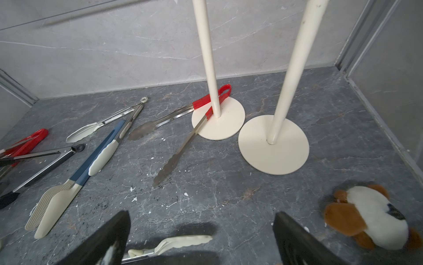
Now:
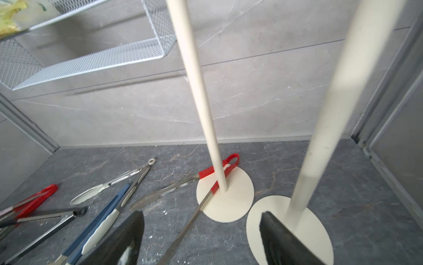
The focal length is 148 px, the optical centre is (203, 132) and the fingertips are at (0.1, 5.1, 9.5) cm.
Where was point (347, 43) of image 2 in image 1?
out of view
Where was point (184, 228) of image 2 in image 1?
[182, 146]
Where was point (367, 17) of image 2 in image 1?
out of view
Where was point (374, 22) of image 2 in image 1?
out of view
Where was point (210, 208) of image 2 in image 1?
[205, 131]
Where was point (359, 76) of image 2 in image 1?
out of view
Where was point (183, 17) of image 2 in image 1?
out of view
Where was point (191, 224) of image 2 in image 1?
[189, 143]
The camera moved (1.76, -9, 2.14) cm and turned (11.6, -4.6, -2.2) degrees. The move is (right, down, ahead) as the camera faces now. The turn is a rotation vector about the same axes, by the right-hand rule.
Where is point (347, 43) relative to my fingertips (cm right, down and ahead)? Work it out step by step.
In image 1: out of view, so can't triangulate
Estimated depth ~ 9.2 cm
Right of the camera ~ 9.0 cm
Down from the camera ~ -5.2 cm
From the fingertips = (right, down, depth) - fingertips = (9.0, -5.2, 9.2) - (0.1, 5.1, 9.5) = (8.9, -10.3, -0.3) cm
Between the fingers? no
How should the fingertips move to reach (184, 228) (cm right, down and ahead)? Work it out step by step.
In image 1: (182, 146)
Lens distortion: small, but non-square pixels can throw off triangulation
Estimated depth ~ 31.2 cm
Right of the camera ~ -4.1 cm
Down from the camera ~ 18.7 cm
From the fingertips = (right, down, depth) - fingertips = (-4.1, 18.7, 31.2) - (0.1, 5.1, 9.5) = (-4.2, 13.6, 21.7) cm
Between the fingers? no
